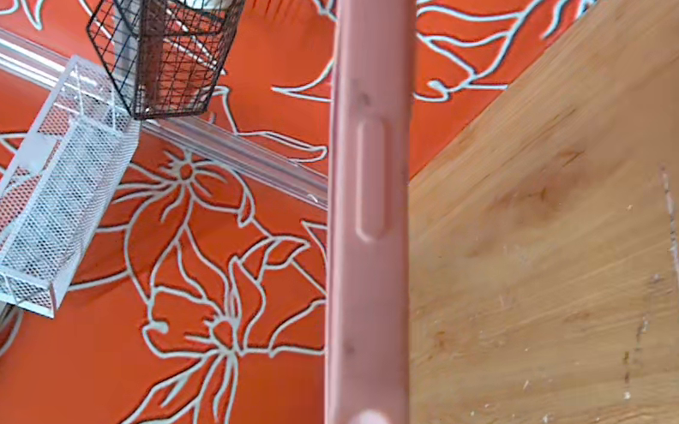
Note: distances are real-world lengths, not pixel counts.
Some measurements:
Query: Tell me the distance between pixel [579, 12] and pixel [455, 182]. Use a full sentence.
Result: Pixel [579, 12] and pixel [455, 182] are 200 millimetres apart.
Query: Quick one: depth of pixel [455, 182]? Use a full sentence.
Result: The distance between the lens and pixel [455, 182] is 622 millimetres.
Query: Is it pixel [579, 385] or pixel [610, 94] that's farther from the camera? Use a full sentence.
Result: Between pixel [579, 385] and pixel [610, 94], the one lying at greater depth is pixel [610, 94].
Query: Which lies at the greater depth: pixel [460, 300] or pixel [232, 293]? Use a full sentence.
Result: Between pixel [232, 293] and pixel [460, 300], the one that lies farther from the camera is pixel [232, 293].
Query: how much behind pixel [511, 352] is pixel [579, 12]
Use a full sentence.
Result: The difference in camera distance, pixel [579, 12] minus pixel [511, 352], is 116 millimetres.
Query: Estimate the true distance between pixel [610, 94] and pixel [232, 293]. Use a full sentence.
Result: A straight line from pixel [610, 94] to pixel [232, 293] would be 577 millimetres long.
